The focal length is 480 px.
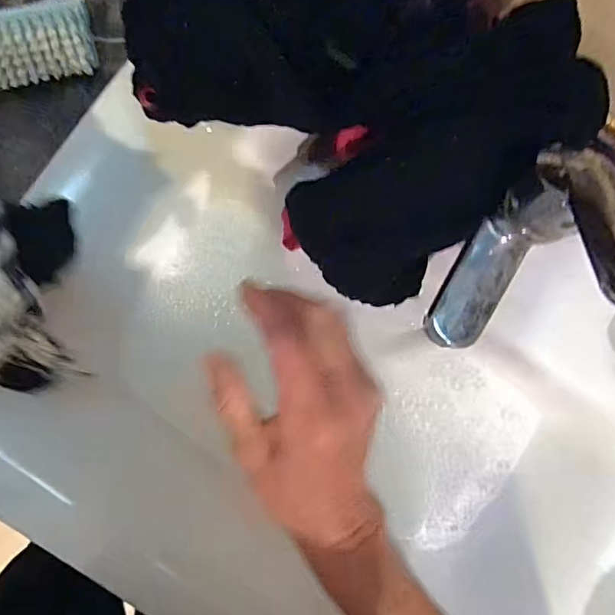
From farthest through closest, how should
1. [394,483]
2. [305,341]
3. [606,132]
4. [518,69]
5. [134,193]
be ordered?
[394,483]
[606,132]
[134,193]
[518,69]
[305,341]

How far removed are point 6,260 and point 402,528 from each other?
1.276 ft

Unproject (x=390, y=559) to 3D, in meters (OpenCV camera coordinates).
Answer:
(0.039, 0.125, 0.246)

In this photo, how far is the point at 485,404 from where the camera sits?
44.1 cm

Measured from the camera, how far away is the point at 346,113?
0.308 m

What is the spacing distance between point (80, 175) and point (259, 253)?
161 mm

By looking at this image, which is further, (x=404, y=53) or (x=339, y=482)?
(x=404, y=53)

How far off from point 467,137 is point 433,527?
0.322m

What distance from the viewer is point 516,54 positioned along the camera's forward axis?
0.286 m

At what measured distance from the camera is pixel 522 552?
40.7 centimetres

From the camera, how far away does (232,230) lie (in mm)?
403

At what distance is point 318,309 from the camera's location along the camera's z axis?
8.86 inches

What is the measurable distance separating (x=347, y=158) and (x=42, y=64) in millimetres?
258

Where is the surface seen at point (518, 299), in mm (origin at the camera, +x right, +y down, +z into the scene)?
(165, -6, 419)

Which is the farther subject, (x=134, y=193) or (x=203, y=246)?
(x=203, y=246)

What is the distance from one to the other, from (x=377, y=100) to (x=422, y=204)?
0.070 metres

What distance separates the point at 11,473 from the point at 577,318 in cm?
42.8

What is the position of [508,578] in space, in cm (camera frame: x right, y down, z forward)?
(15.3, 21.2, 40.2)

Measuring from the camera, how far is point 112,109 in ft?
1.020

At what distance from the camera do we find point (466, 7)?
0.280 m

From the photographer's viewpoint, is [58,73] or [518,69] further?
[58,73]

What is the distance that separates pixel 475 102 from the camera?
0.293 metres

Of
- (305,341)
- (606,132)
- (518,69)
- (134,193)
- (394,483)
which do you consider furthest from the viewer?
(394,483)
